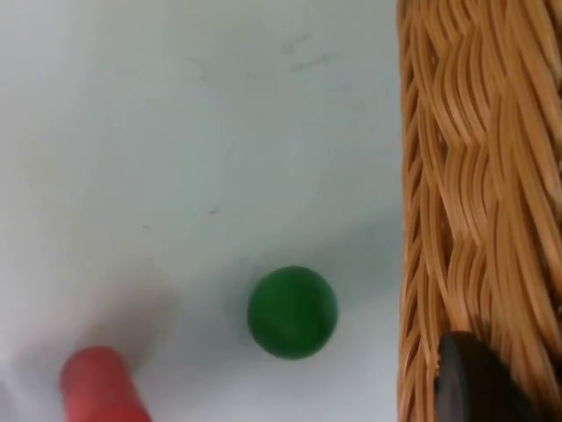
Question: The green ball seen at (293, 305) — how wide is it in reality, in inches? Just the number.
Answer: 1.7

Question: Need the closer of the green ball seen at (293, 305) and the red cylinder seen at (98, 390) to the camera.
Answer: red cylinder

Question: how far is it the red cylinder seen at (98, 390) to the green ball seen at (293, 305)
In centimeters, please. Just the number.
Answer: 8.9

